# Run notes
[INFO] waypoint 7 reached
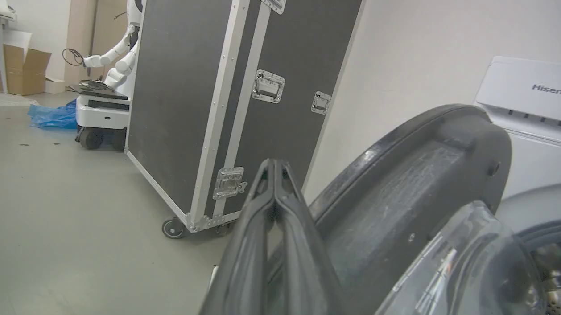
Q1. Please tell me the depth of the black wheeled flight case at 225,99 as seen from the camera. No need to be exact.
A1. 67 centimeters.

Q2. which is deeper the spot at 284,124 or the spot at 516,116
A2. The spot at 284,124.

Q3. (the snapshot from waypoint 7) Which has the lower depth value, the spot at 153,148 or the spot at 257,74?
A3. The spot at 257,74.

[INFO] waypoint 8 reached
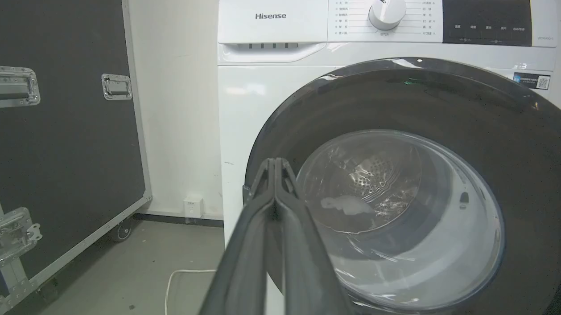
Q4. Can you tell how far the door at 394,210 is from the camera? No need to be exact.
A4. 47 centimeters.

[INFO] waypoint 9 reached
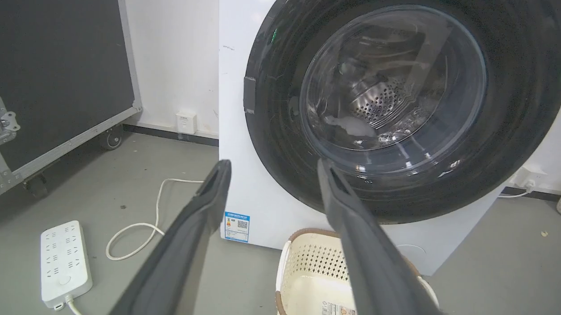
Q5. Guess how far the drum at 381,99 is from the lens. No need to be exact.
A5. 42 centimeters.

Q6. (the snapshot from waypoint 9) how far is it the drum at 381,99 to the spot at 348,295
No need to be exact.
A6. 49 centimeters.

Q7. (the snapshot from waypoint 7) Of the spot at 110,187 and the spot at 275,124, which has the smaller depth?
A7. The spot at 275,124.

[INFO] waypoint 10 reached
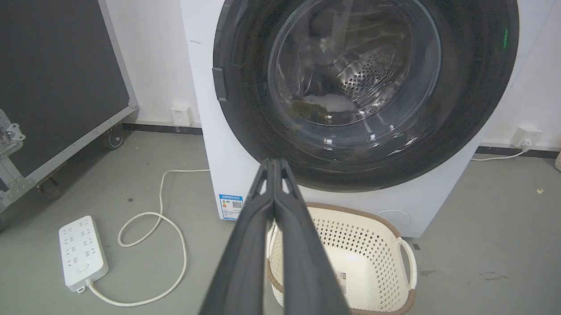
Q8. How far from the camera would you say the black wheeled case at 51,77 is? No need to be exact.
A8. 67 centimeters.

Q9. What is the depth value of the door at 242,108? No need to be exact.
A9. 43 centimeters.

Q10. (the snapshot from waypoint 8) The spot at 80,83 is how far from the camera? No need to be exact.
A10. 70 centimeters.

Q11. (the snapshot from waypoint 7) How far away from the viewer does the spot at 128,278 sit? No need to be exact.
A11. 74 centimeters.

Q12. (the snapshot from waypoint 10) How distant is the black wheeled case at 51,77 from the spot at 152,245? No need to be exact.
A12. 66 centimeters.

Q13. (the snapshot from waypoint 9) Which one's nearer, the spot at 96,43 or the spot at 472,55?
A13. The spot at 472,55.

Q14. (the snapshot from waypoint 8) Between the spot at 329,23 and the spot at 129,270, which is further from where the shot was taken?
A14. The spot at 129,270.

